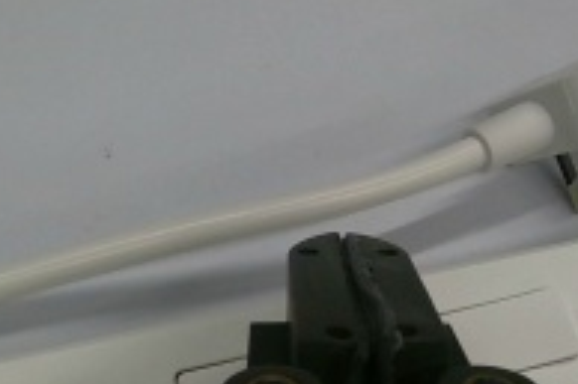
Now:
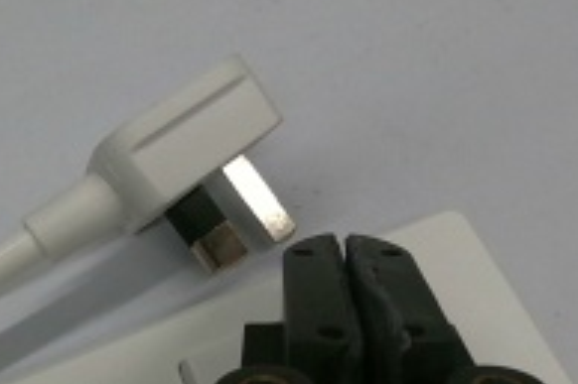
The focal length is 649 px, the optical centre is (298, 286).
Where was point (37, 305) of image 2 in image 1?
[426, 209]
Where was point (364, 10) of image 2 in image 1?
out of view
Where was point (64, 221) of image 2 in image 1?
[509, 138]
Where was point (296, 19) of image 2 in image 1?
out of view
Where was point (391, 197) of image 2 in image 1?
out of view
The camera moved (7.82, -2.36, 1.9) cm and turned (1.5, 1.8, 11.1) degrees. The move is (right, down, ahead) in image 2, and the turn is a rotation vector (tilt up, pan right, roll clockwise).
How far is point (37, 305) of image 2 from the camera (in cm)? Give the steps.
Same point in image 1: (426, 209)
Lens distortion: small
With the camera's turn undone = (426, 209) rotated by (-1.5, -1.8, -11.1) degrees = (389, 205)
Parallax in x = 389 − 37 = 352 px
Pixels from centre = 389 − 298 = 91 px
Depth = (focal length × move right − pixels from centre × move ahead) / parallax = (649 × 7.82 − 91 × 1.9) / 352 = (5075.18 − 172.9) / 352 = 4902.28 / 352 = 13.9 cm
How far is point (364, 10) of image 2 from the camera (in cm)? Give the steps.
Same point in image 1: out of view, so can't triangulate
Depth ≈ 18.1 cm
